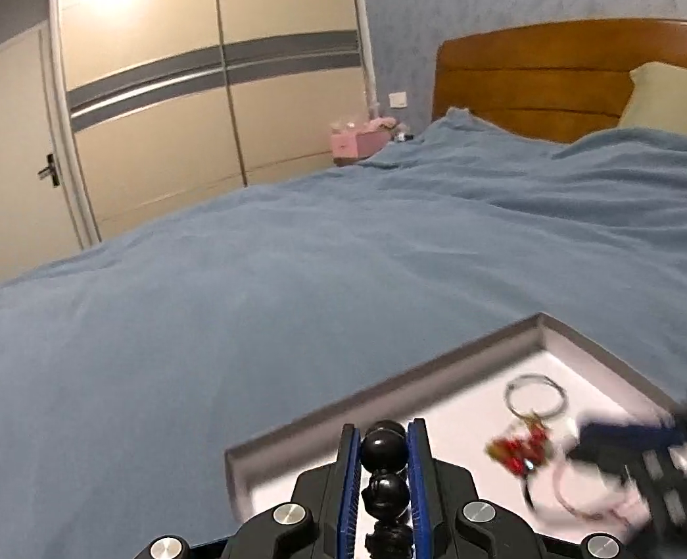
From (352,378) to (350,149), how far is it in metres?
2.012

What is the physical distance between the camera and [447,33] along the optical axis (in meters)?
1.635

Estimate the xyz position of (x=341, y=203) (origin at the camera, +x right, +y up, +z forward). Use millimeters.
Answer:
(-7, 185, 984)

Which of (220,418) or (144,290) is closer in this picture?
(220,418)

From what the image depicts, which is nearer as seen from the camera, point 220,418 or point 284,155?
point 220,418

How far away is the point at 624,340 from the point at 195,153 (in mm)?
2217

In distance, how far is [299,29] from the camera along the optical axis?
2096mm

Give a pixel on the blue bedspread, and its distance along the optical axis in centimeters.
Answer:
(189,323), 50.9 centimeters

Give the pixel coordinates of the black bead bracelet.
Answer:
(390, 514)

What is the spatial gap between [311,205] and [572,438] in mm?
857

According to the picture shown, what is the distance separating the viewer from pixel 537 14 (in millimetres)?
1155

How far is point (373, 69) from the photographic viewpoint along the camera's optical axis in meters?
2.318

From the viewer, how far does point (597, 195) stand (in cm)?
64.5

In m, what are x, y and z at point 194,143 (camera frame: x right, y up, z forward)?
(-0.831, 0.769, 2.065)

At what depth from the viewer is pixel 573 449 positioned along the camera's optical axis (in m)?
0.163

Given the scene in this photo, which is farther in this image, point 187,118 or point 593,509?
point 187,118

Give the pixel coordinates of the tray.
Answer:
(386, 392)

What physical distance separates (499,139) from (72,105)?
2071mm

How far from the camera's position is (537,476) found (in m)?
0.224

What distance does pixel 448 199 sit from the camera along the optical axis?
0.860m
